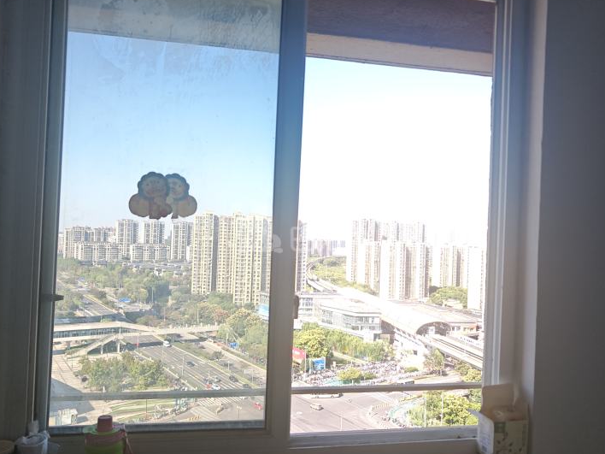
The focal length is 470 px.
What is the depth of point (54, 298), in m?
1.288
